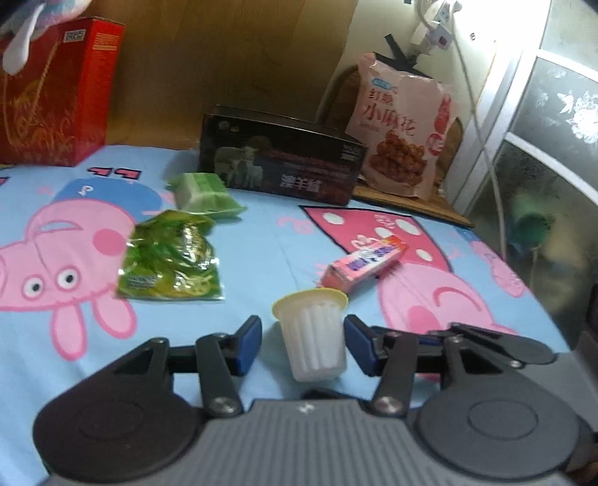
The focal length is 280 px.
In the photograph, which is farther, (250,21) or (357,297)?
(250,21)

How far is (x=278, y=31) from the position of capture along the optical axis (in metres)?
0.324

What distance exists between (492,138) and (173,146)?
71.3cm

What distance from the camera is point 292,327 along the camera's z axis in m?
0.141

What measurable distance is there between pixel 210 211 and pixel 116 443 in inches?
8.67

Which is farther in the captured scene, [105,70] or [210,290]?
[105,70]

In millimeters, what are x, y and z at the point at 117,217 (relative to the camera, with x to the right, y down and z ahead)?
(-167, -36, 204)

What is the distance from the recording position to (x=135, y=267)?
164mm

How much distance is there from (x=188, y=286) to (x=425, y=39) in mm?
554

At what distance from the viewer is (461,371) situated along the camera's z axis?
65mm

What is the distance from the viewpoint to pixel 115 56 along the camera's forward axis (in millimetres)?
243

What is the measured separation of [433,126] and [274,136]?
1.046 ft

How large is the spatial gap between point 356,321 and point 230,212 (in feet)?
0.545

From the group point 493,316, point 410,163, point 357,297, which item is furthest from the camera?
point 410,163

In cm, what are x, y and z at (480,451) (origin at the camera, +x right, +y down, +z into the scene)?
(3.5, 3.9, 3.8)

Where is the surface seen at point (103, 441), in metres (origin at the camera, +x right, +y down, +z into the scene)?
(-0.043, 0.039, 0.037)

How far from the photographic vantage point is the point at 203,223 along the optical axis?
0.712 feet

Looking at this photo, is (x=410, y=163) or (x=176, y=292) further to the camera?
(x=410, y=163)

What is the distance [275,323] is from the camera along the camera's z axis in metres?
0.176

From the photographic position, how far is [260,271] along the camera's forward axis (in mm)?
211

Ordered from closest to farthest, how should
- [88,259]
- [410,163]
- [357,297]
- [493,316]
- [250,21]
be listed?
[88,259] → [357,297] → [493,316] → [250,21] → [410,163]

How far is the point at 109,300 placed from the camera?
0.140 m

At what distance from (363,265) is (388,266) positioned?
0.066 meters
